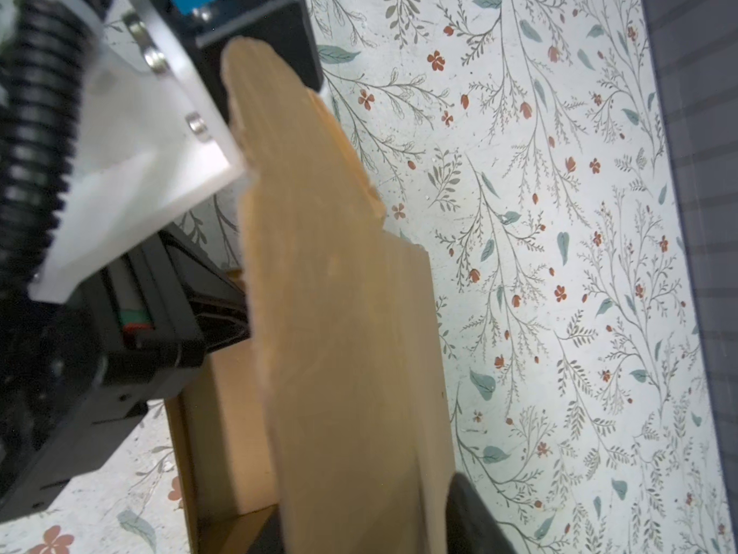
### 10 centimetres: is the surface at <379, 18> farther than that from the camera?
Yes

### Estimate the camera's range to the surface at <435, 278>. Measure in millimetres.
The surface at <435, 278> sits about 301 millimetres away.

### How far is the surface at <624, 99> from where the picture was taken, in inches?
About 16.4 inches.

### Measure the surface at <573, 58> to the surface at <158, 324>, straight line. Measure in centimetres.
It comes to 45.6 centimetres.

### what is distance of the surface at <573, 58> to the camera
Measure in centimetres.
The surface at <573, 58> sits about 38.5 centimetres away.

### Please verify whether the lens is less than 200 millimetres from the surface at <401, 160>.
No

